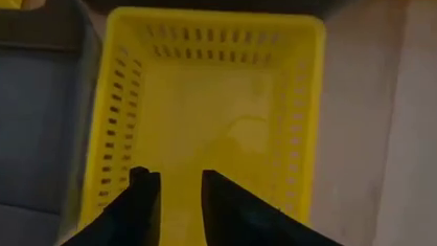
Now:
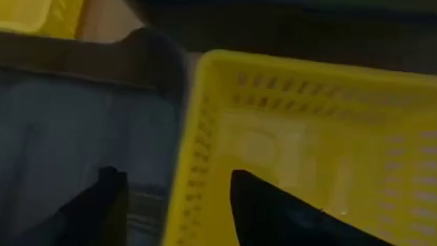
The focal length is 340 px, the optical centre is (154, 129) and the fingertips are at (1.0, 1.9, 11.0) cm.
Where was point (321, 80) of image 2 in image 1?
[211, 26]
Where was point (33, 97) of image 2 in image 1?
out of view
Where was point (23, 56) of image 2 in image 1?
out of view
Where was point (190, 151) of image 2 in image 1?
[108, 104]
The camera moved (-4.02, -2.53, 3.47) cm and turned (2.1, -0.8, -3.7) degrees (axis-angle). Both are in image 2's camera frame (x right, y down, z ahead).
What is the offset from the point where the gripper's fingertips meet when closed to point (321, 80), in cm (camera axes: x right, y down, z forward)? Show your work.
Match in image 1: (211, 26)
Lens distortion: small
With the camera's turn undone = (211, 26) rotated by (-2.1, 0.8, 3.7) degrees = (221, 43)
Parallax in x = 221 − 321 = -100 px
Pixels from centre = 221 − 154 = 67 px
Depth = (focal length × move right − pixels from centre × move ahead) ÷ parallax = (340 × (-4.02) − 67 × 3.47) ÷ (-100) = (-1366.8 − 232.49) ÷ (-100) = -1599.29 ÷ (-100) = 16.0 cm
Right of the camera ≈ 8.0 cm
Down from the camera ≈ -2.4 cm
Offset = (right, down, depth) − fingertips = (8.0, -2.4, 16.0) − (1.0, 1.9, 11.0) = (7.0, -4.3, 5.0) cm
Would the fingertips close on that exact spot? no
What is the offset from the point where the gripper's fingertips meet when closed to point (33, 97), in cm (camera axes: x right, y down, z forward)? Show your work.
Match in image 1: out of view, so can't triangulate
Estimated depth ≈ 23.0 cm
Right of the camera = (x − centre x) × depth ÷ focal length = (33 − 154) × 23.0 ÷ 340 = -8.2 cm
Down from the camera = (y − centre y) × depth ÷ focal length = (97 − 129) × 23.0 ÷ 340 = -2.2 cm
Offset = (right, down, depth) − fingertips = (-8.2, -2.2, 23.0) − (1.0, 1.9, 11.0) = (-9.2, -4.1, 12.0) cm
Would the fingertips close on that exact spot? no
